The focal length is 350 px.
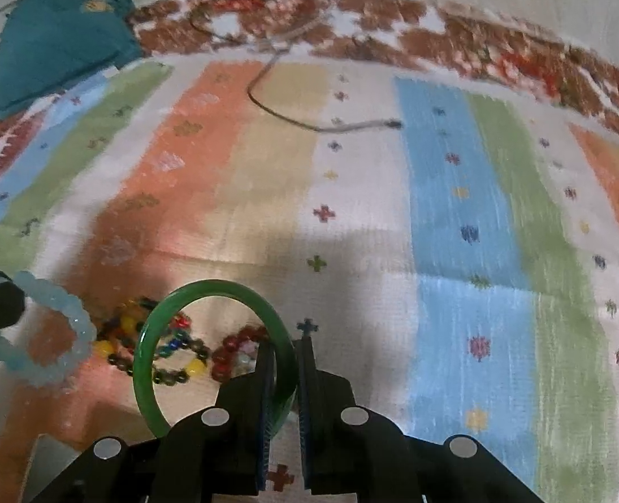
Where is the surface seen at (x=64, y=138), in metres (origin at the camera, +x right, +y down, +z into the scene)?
(-0.378, -0.183, 0.424)

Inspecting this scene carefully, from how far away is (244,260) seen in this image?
0.296 metres

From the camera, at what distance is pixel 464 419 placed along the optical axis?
0.215 meters

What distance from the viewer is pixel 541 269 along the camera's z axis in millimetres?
292

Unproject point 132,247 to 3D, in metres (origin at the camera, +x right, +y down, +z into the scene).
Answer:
(-0.168, -0.005, 0.301)

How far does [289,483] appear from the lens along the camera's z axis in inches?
7.52

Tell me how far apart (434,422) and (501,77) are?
658 mm

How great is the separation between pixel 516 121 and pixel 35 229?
0.693 meters

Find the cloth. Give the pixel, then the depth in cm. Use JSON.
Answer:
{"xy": [461, 215], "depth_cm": 32.9}

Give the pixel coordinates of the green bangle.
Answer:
(201, 294)

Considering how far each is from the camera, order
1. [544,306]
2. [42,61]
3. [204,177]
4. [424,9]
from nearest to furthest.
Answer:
[544,306]
[204,177]
[42,61]
[424,9]

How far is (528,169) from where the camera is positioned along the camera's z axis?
38.9 cm

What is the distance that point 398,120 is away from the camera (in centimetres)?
42.8

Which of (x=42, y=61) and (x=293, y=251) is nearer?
(x=293, y=251)

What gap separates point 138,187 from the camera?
348 millimetres

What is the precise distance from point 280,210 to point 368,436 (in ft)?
0.898

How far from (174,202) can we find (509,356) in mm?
344

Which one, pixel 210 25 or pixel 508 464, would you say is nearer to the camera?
pixel 508 464

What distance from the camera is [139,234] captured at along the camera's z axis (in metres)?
0.311
